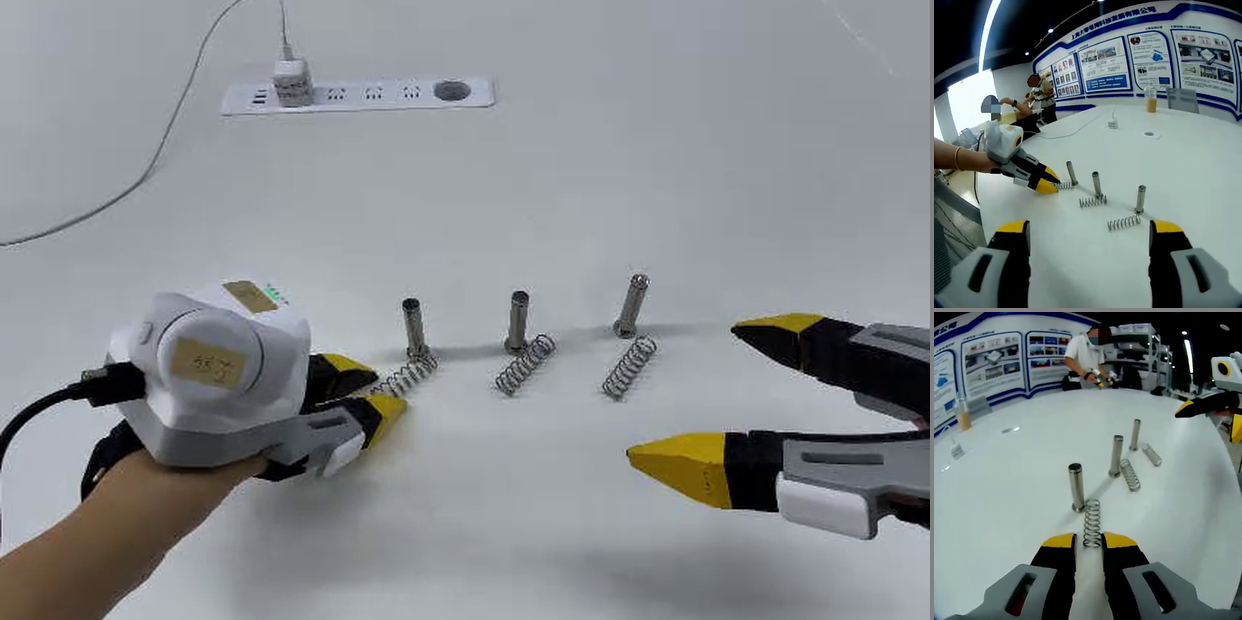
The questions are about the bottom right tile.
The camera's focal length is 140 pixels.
Find the true width of the spring at 1092,518.
Answer: It measures about 1.6 centimeters.
i need the depth for the spring at 1092,518
Answer: That's 13.7 centimeters.
